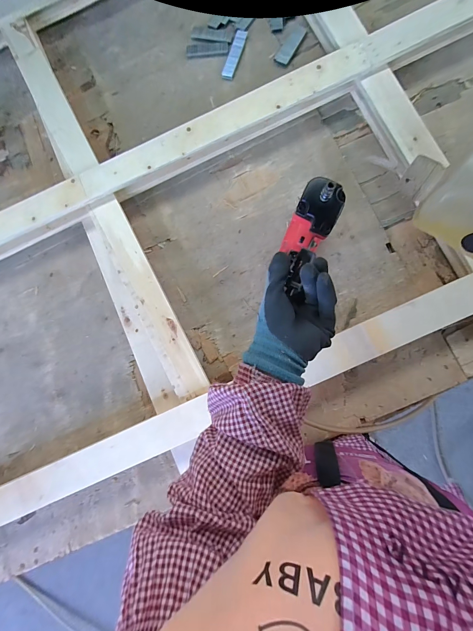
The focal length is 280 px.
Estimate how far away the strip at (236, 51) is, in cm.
69.9
